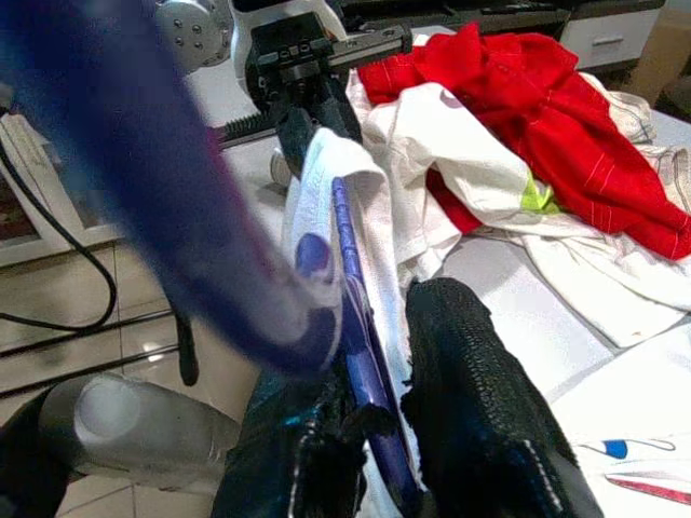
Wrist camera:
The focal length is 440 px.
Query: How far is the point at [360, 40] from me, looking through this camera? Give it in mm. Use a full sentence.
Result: The z-distance from the camera to the point at [360, 40] is 223 mm.
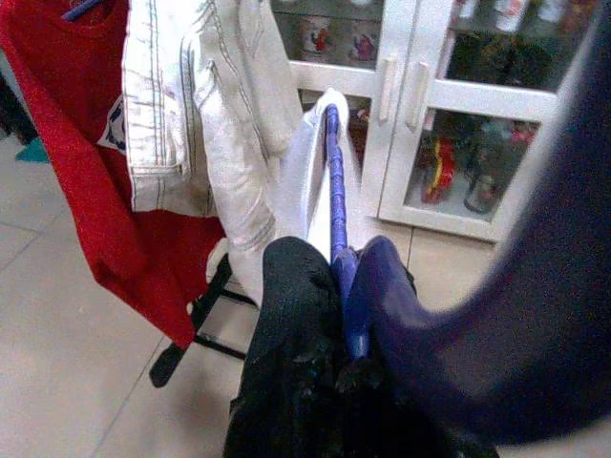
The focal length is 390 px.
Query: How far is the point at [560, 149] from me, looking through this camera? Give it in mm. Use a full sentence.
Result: The z-distance from the camera to the point at [560, 149] is 60 mm.
